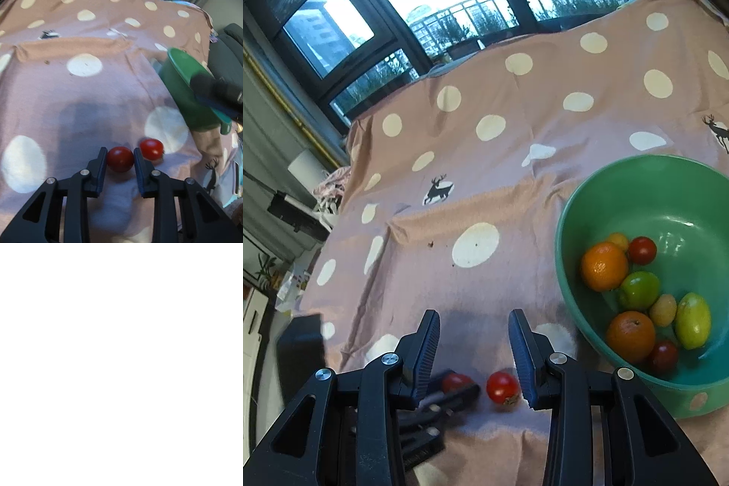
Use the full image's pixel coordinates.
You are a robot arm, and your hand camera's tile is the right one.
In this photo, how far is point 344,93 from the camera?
0.962 metres

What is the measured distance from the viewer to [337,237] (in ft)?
1.639

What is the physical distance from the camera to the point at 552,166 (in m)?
0.301

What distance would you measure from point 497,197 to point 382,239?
0.199 meters

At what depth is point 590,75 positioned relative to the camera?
1.211 ft

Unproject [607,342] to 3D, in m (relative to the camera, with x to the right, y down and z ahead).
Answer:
(0.091, 0.072, 0.143)

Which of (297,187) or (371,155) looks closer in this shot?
(371,155)

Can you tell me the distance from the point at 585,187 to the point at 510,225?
0.421 feet

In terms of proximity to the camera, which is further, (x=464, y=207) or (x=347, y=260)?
(x=347, y=260)

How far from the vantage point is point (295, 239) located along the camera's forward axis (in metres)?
1.565

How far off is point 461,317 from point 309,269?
1.717 metres

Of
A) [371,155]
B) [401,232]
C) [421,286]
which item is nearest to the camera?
[421,286]

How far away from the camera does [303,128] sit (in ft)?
2.705

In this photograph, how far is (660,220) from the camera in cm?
19.3

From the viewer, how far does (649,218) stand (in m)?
0.199

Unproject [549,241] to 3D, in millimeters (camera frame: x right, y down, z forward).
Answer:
(65, -1, 230)

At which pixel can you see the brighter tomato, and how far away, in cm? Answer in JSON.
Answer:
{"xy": [503, 387], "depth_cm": 15.7}

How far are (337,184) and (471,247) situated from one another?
67.0cm
